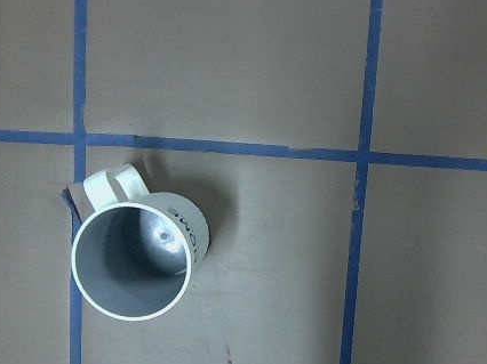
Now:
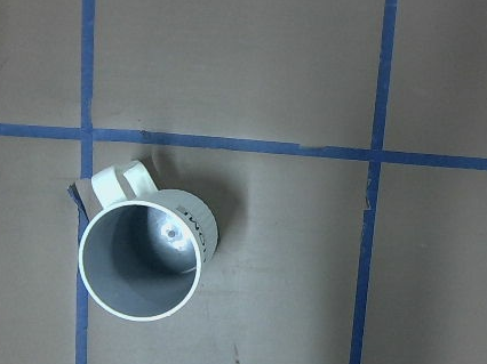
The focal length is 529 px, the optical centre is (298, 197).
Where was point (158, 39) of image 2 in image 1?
[148, 45]
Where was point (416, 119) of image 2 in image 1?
[402, 120]
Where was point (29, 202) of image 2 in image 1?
[22, 206]
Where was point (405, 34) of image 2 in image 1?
[390, 38]
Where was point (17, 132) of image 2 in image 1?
[11, 138]
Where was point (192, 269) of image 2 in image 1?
[184, 271]
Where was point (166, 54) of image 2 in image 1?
[156, 59]
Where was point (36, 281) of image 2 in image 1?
[30, 284]
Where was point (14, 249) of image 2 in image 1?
[8, 252]
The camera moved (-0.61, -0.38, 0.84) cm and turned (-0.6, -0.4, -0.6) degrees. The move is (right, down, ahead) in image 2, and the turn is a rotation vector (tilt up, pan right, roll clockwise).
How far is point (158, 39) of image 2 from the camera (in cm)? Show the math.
Match in image 1: (148, 45)
Lens distortion: small
Without the rotation = (148, 45) rotated by (0.6, 0.4, 0.6) degrees = (153, 38)
Parallax in x = 153 − 158 = -5 px, too small to triangulate
Estimated depth ≈ 42.5 cm
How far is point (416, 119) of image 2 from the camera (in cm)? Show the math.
Match in image 1: (402, 120)
Lens distortion: small
Without the rotation = (402, 120) rotated by (0.6, 0.4, 0.6) degrees = (407, 115)
Parallax in x = 407 − 416 = -9 px, too small to triangulate
Estimated depth ≈ 43.4 cm
